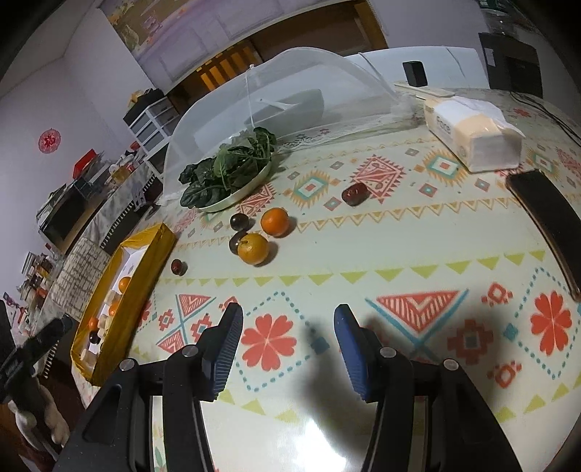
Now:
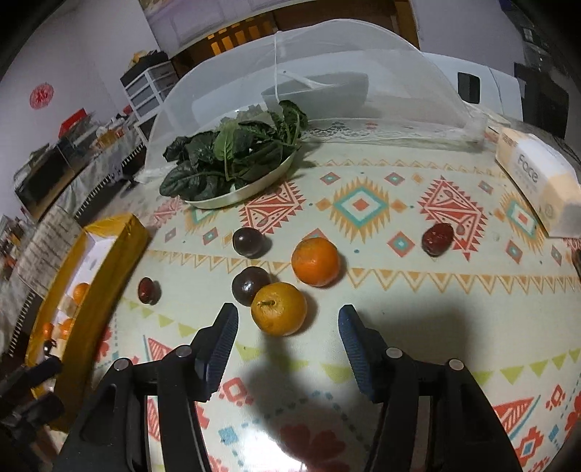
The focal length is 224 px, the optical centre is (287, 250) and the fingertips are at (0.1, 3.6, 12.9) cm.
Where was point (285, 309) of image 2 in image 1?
[254, 244]
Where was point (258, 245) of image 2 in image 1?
[245, 223]
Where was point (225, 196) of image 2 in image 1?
[225, 200]
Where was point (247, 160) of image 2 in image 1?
[235, 173]
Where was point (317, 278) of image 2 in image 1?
[274, 229]
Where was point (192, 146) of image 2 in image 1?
[198, 170]
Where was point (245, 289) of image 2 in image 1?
[236, 244]
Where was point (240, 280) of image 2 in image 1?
[234, 241]
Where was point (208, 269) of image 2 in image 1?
[217, 244]
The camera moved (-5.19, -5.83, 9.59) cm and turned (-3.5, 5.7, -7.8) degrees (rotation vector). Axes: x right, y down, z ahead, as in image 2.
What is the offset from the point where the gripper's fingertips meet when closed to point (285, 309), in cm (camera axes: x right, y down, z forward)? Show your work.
Match in image 1: (254, 244)
Lens distortion: small
Without the rotation = (254, 244) rotated by (3.5, -5.7, 7.8) degrees = (233, 224)
Parallax in y = 224 - 309 = -85 px
Pixels from centre = 224 - 250 = -26 px
Depth = (focal length * move down - pixels from centre * move ahead) / parallax = (224 * (-5.83) - (-26) * 9.59) / (-85) = (-1305.92 - (-249.34)) / (-85) = -1056.58 / (-85) = 12.4 cm
Right of the camera = (x - centre x) * depth / focal length = (285 - 287) * 12.4 / 224 = -0.1 cm
Down from the camera = (y - centre y) * depth / focal length = (309 - 250) * 12.4 / 224 = 3.3 cm
Offset = (right, down, depth) - fingertips = (-0.1, 3.3, 12.4) - (0.1, 3.6, 12.9) = (-0.2, -0.3, -0.5) cm
Would closing now pinch that exact spot? yes
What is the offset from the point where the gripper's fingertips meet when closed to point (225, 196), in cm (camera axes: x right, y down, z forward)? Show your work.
Match in image 1: (225, 200)
Lens distortion: too large to triangulate
Estimated depth: about 22.8 cm
Right of the camera: about -6.6 cm
Down from the camera: about -5.8 cm
Offset = (right, down, depth) - fingertips = (-6.6, -5.8, 22.8) - (0.1, 3.6, 12.9) = (-6.7, -9.4, 9.9) cm
Would closing now pinch that exact spot? no
